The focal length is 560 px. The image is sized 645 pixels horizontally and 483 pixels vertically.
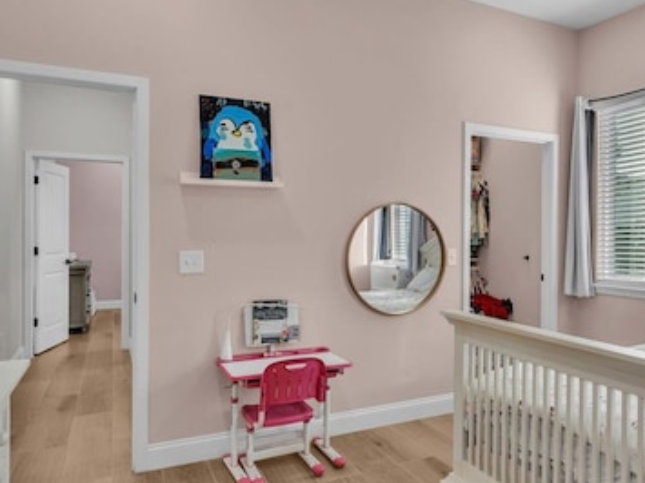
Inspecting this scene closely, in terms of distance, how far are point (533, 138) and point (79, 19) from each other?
3.03 m

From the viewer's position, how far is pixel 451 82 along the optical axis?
3842mm

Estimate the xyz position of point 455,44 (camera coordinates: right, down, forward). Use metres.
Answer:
(0.93, -1.38, 3.85)

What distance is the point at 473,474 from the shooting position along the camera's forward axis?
2.37 metres

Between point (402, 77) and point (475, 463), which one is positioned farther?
point (402, 77)

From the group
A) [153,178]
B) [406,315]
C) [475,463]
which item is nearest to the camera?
[475,463]

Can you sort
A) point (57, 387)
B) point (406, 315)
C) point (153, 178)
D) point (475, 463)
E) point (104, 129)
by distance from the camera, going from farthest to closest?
point (104, 129)
point (57, 387)
point (406, 315)
point (153, 178)
point (475, 463)

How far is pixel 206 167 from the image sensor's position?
323 cm

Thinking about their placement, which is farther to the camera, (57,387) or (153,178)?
(57,387)

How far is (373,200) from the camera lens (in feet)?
12.0

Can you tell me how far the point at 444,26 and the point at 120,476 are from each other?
3.35m

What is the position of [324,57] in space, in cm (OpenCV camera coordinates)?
(3, -113, 350)

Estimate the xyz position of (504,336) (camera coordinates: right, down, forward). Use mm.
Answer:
(742, 390, 2203)

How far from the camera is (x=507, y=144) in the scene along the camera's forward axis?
5.08 metres

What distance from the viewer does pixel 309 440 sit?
3278 mm

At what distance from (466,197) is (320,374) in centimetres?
174

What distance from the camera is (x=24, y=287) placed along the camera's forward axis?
232 inches

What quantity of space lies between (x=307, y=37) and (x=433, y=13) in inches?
37.4

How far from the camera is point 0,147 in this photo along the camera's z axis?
5339 mm

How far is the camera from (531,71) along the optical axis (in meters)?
4.11

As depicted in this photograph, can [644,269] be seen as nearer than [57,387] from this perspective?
Yes

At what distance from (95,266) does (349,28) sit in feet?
23.4

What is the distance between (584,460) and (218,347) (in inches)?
83.0
